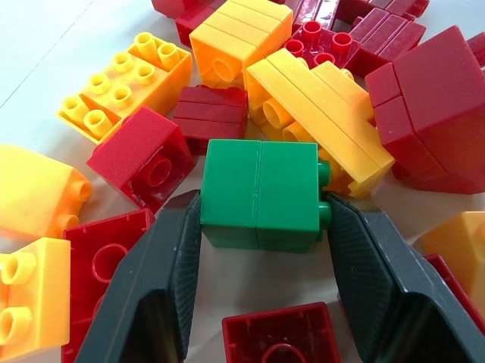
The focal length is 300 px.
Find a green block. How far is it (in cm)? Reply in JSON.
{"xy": [263, 194], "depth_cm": 9.4}
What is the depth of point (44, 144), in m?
0.140
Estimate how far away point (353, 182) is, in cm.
9.5
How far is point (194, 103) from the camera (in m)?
0.131
